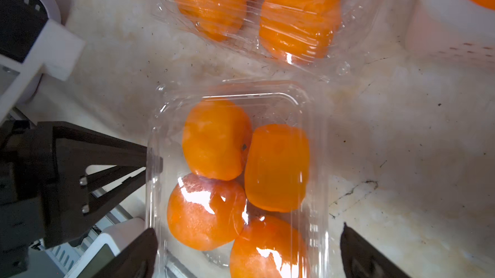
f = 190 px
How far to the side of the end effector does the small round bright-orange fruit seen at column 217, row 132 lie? About 2.5cm left, I think.
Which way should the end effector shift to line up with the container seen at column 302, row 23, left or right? Right, that's it.
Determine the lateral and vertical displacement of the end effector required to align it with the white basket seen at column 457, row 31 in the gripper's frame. You'd move 10.7cm right and 8.9cm up.
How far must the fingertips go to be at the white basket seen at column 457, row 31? Distance is 14.7cm.
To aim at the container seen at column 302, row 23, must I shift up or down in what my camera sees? Up, in its own frame.
